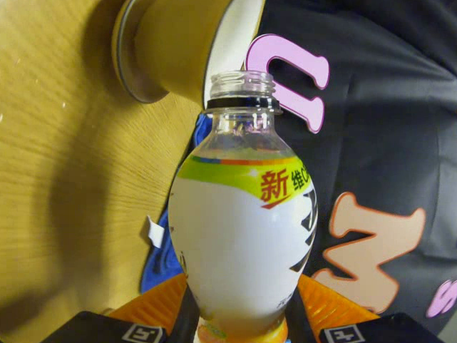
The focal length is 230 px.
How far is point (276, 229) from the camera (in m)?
0.07
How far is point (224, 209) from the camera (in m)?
0.07
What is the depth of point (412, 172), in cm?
55.1
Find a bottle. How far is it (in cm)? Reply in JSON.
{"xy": [241, 208], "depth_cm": 7.2}
